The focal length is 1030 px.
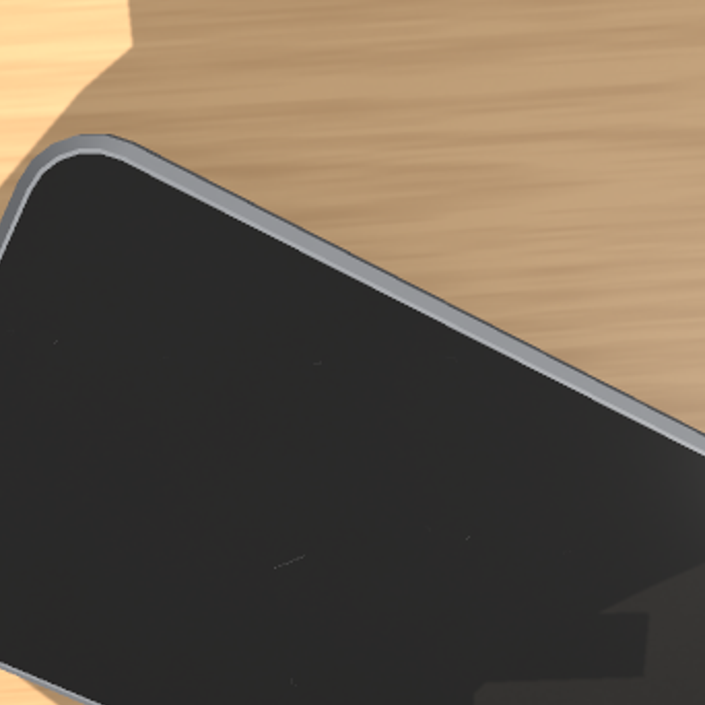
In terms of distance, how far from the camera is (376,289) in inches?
4.81

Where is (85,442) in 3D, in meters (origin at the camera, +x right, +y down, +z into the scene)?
(-0.032, 0.011, 0.123)

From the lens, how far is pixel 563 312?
0.13 metres

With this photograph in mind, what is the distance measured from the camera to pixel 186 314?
12.1cm

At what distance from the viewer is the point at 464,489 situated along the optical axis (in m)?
0.13

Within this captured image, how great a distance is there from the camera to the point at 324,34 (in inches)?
4.84

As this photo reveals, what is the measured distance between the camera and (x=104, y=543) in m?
0.13

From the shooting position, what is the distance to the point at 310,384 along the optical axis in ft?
0.41

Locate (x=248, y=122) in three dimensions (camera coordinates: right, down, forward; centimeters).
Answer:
(-1.3, -2.8, 12.4)

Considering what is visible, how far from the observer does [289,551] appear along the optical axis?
12.9 centimetres
